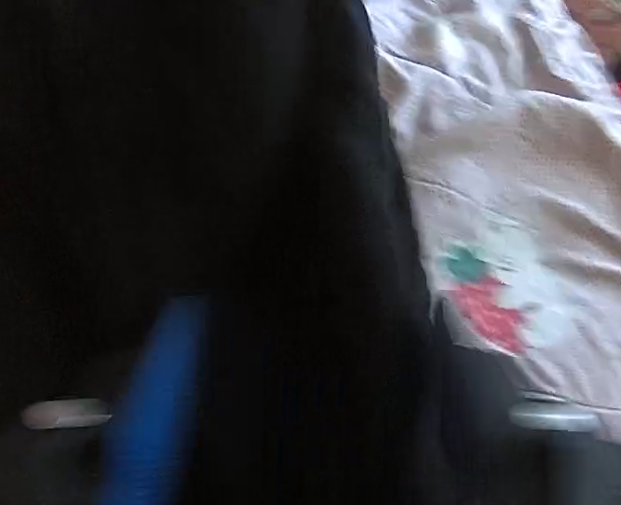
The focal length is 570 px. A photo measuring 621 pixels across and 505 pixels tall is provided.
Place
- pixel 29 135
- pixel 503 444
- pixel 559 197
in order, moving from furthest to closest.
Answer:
pixel 559 197, pixel 29 135, pixel 503 444

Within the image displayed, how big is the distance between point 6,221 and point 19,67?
0.066 m

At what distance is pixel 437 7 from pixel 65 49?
1.087 feet

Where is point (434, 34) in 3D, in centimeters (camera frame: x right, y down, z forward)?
(9.3, -15.9, 39.6)

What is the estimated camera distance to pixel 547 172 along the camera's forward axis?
1.254 ft

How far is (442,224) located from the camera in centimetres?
32.2

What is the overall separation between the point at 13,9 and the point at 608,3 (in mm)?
1406

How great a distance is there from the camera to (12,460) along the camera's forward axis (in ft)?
0.220

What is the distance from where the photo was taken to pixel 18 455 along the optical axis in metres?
0.068

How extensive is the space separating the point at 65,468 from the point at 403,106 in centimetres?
31.3

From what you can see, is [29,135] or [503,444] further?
[29,135]

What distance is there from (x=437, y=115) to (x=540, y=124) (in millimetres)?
89

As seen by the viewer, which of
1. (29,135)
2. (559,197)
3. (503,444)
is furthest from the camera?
(559,197)

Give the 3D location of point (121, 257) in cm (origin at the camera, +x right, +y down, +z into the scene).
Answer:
(-5.7, 0.3, 16.7)

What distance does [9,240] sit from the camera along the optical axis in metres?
0.168

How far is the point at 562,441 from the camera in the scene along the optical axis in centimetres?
7.1

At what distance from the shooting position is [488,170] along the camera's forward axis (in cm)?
35.6

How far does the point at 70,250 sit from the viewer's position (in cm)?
16.8

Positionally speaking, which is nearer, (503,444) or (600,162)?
(503,444)

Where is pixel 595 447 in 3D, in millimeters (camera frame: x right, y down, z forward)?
(39, 28, 69)

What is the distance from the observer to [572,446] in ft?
0.229

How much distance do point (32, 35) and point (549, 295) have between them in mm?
315
